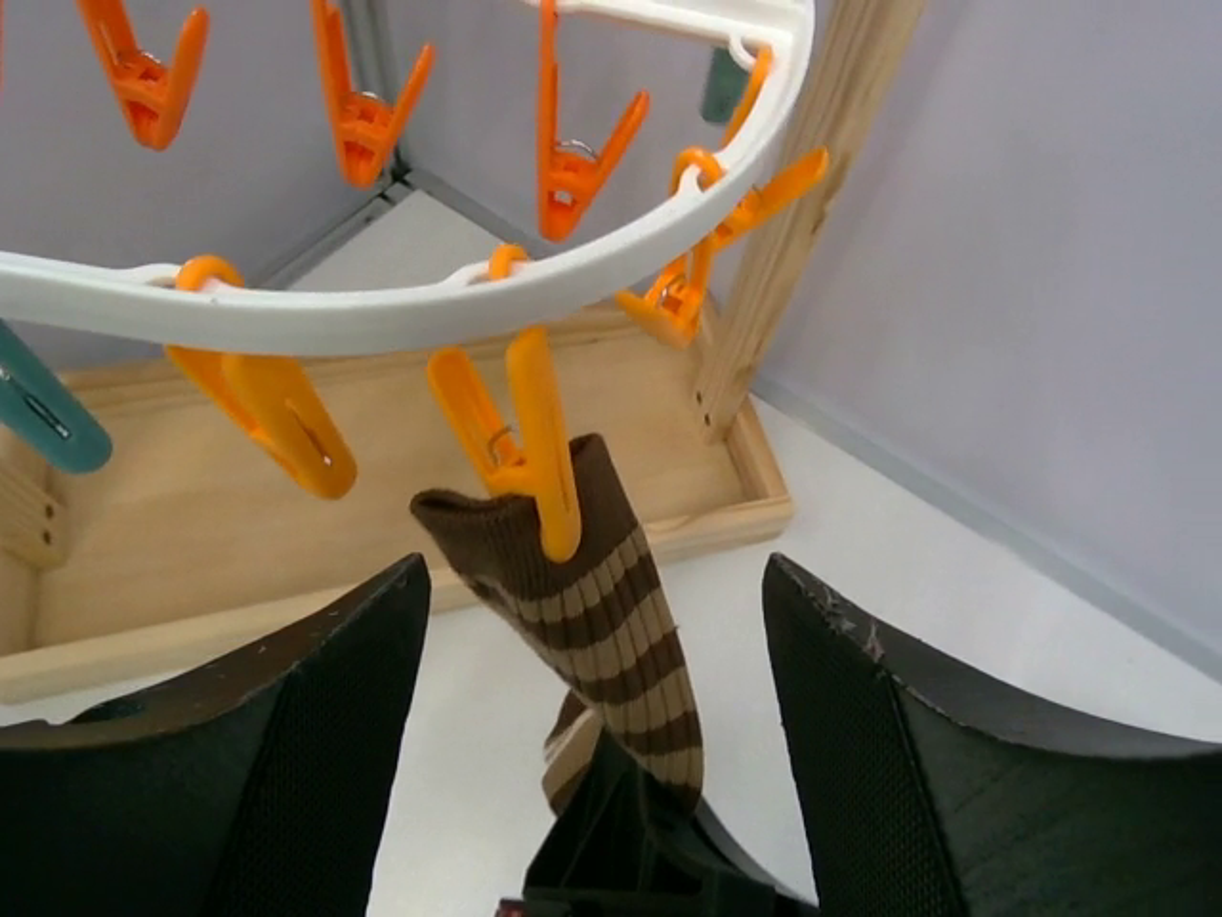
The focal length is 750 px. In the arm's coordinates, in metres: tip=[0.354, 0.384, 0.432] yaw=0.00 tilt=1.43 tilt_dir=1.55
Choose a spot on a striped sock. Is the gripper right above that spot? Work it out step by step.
Striped sock: pixel (592, 612)
Where the gripper would land: (568, 662)
Gap right in the picture ≈ 0.005 m
Gap up in the picture ≈ 0.012 m
Picture right, in the arm's axes = (cos(yaw), sin(yaw)) = (cos(0.00), sin(0.00)) = (1.000, 0.000)
Picture up, in the arm's axes = (-sin(yaw), cos(yaw)) = (0.000, 1.000)
Move = gap right × picture right + gap up × picture up = 0.005 × (1.000, 0.000) + 0.012 × (0.000, 1.000) = (0.005, 0.012) m
Target = tip + move = (0.354, 0.384) + (0.005, 0.012) = (0.359, 0.396) m
Length of the move = √(0.005² + 0.012²) = 0.013 m
Lined up (within 0.02 m)? 0.013 < 0.02, so yes
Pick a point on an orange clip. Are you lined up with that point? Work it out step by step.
Orange clip: pixel (264, 392)
Where the gripper would land: (568, 662)
Gap right in the picture ≈ -0.074 m
Gap up in the picture ≈ 0.041 m
Picture right, in the arm's axes = (cos(yaw), sin(yaw)) = (cos(0.00), sin(0.00)) = (1.000, 0.000)
Picture up, in the arm's axes = (-sin(yaw), cos(yaw)) = (0.000, 1.000)
Move = gap right × picture right + gap up × picture up = -0.074 × (1.000, 0.000) + 0.041 × (0.000, 1.000) = (-0.074, 0.041) m
Target = tip + move = (0.354, 0.384) + (-0.074, 0.041) = (0.280, 0.425) m
Length of the move = √((-0.074)² + 0.041²) = 0.085 m
Lined up (within 0.02 m)? 0.085 ≥ 0.02, so no
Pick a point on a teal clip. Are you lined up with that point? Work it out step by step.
Teal clip: pixel (41, 409)
Where the gripper would land: (568, 662)
Gap right in the picture ≈ -0.134 m
Gap up in the picture ≈ 0.046 m
Picture right, in the arm's axes = (cos(yaw), sin(yaw)) = (cos(0.00), sin(0.00)) = (1.000, 0.000)
Picture up, in the arm's axes = (-sin(yaw), cos(yaw)) = (0.000, 1.000)
Move = gap right × picture right + gap up × picture up = -0.134 × (1.000, 0.000) + 0.046 × (0.000, 1.000) = (-0.134, 0.046) m
Target = tip + move = (0.354, 0.384) + (-0.134, 0.046) = (0.220, 0.430) m
Length of the move = √((-0.134)² + 0.046²) = 0.142 m
Lined up (within 0.02 m)? 0.142 ≥ 0.02, so no
